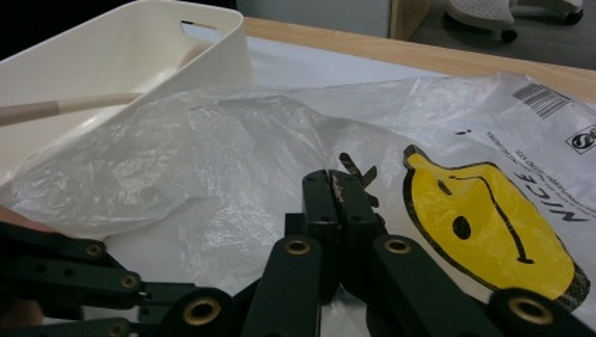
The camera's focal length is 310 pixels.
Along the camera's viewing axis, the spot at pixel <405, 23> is 1.47 meters out.
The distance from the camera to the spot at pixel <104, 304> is 0.10 meters.
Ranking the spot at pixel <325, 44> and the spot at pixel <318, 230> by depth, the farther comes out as the spot at pixel <325, 44>.
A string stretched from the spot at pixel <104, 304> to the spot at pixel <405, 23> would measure 1.66 meters.
